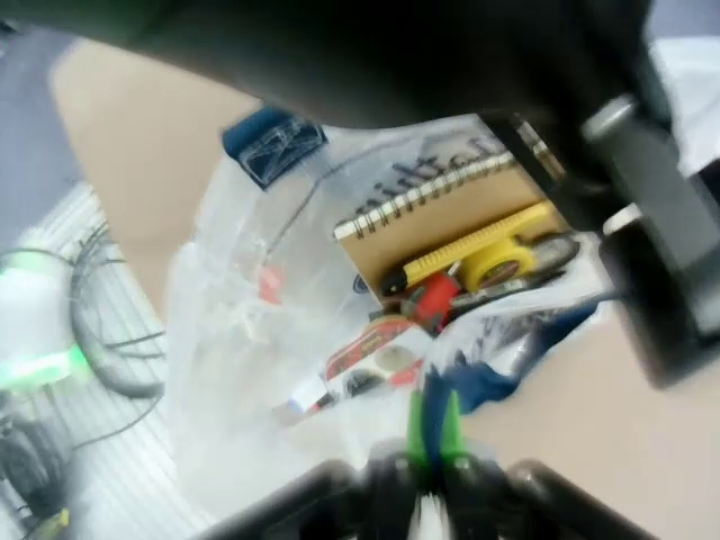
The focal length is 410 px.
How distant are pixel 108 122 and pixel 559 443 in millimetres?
563

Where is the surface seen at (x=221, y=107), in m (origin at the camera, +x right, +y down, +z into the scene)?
(-0.122, -0.160, 0.340)

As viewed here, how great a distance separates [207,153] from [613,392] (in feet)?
1.535

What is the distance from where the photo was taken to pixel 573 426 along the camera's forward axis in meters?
0.366

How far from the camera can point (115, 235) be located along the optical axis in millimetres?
342

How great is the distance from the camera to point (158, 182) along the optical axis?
34.3 cm

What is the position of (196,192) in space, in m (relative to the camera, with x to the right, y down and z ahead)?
(-0.142, -0.080, 0.344)

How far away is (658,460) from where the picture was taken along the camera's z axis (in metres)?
0.370

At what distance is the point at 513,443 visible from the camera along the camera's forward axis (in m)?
0.366

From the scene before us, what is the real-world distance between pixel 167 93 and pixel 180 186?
0.314ft

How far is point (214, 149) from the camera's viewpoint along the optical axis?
1.123 feet

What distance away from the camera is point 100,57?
330mm

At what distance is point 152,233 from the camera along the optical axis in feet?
1.132

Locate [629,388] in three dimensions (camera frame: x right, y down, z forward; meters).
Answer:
(0.296, 0.115, 0.363)

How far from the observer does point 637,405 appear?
0.365m
